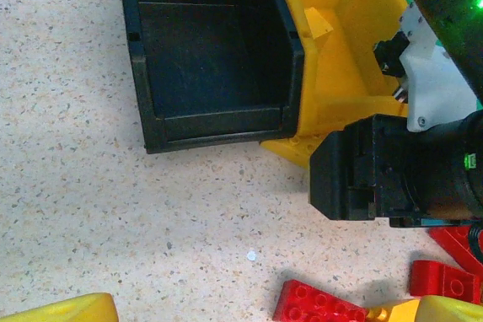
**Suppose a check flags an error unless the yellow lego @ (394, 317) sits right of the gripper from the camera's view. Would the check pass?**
Yes.

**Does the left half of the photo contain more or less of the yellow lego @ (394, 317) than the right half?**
Less.

